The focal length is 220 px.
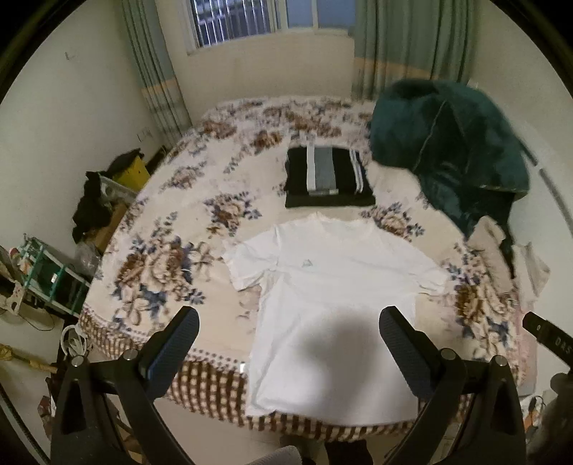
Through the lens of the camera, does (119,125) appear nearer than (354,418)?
No

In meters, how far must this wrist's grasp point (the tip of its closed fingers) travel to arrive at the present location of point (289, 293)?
0.375

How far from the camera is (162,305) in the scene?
0.514 metres

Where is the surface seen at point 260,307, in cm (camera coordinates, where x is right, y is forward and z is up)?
(-6.1, 48.2, -14.6)

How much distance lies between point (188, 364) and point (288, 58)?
5.331ft

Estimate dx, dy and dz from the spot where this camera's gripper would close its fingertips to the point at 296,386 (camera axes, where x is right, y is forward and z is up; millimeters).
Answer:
(18, 249, -256)

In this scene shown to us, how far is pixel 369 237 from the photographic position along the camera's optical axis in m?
0.568

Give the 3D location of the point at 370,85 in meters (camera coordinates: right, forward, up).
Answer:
(0.512, 1.046, 0.980)

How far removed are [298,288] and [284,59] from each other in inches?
55.80

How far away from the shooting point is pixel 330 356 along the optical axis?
408mm

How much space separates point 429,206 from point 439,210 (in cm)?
3.8

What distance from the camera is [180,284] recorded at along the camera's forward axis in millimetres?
543

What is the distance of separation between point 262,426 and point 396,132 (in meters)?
0.922

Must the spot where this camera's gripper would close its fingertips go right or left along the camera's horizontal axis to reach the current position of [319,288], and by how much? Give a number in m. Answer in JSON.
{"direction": "right", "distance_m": 0.073}

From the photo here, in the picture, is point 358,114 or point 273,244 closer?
point 273,244

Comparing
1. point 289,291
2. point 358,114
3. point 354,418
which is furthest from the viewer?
point 358,114

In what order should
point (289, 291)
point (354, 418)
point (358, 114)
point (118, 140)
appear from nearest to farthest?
point (354, 418) < point (289, 291) < point (358, 114) < point (118, 140)

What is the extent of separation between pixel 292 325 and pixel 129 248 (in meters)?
0.621

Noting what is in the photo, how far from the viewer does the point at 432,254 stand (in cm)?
52.5

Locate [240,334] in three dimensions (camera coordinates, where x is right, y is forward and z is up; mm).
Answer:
(-107, 457, -207)

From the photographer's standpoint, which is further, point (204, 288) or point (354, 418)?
point (204, 288)

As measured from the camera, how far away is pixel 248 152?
0.830 meters

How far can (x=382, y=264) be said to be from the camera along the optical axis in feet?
1.718

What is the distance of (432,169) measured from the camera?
0.608m

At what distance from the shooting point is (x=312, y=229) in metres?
0.593

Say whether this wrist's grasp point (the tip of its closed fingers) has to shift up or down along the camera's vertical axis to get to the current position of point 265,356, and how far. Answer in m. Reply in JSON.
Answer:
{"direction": "down", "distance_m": 0.205}

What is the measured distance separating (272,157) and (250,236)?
0.357 metres
